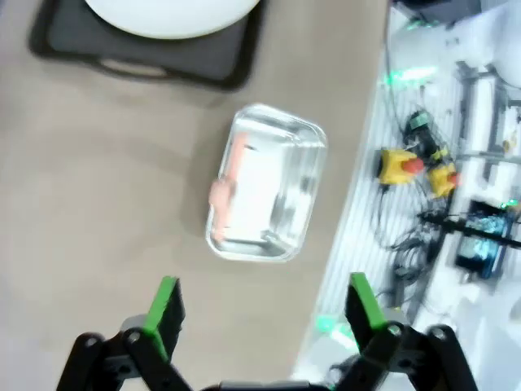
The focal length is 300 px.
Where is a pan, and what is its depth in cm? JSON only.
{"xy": [305, 186], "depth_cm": 39.3}
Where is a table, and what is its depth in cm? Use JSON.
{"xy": [97, 204], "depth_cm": 33.0}
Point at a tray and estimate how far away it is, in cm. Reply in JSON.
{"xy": [163, 70], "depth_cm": 32.8}
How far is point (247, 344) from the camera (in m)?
0.459
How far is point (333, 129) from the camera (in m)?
0.441
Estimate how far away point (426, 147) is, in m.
0.725
